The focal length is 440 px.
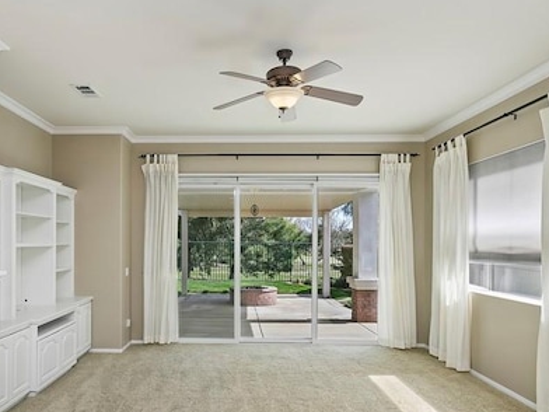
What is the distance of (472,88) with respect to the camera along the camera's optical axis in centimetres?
437

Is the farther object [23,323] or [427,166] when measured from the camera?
[427,166]

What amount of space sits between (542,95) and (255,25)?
2506 mm

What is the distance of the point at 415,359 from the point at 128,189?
4.12 m

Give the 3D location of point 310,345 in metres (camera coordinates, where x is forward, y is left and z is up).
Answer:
(5.77, -0.46, -1.86)

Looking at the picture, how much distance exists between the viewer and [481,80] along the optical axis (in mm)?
4151

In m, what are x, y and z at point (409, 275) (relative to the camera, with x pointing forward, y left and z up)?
(5.89, -1.74, -0.92)

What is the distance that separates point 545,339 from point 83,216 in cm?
485

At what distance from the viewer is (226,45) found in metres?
3.17

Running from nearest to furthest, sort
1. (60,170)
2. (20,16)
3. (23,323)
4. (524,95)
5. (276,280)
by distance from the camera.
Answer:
(20,16) → (23,323) → (524,95) → (60,170) → (276,280)

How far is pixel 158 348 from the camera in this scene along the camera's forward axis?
532 cm

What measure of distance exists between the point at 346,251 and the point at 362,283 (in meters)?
0.59

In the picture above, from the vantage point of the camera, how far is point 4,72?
137 inches

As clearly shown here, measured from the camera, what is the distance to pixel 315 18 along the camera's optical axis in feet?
9.42

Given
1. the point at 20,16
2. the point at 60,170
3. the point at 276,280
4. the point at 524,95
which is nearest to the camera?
the point at 20,16

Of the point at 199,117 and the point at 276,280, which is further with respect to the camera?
the point at 276,280

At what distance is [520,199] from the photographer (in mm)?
4255

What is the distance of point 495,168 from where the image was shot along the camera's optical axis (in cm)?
464

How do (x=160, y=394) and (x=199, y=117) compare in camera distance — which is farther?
(x=199, y=117)

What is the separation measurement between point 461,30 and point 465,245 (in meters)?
2.40

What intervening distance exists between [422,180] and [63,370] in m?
4.99

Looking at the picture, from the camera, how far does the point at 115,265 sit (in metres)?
5.21

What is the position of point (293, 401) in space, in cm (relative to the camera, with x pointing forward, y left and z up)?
(372, -16, -170)
